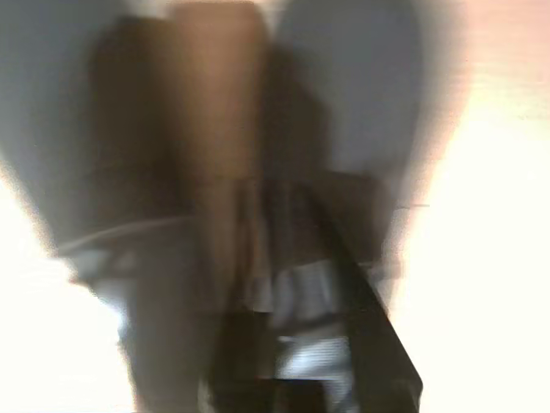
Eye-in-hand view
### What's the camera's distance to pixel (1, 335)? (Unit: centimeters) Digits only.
19.9

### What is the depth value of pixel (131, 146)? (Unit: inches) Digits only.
6.9

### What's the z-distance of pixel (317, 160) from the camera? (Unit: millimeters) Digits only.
188

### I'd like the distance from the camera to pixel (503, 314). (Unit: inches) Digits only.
10.0

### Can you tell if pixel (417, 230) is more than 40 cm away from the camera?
no

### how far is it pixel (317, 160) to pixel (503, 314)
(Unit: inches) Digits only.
6.6

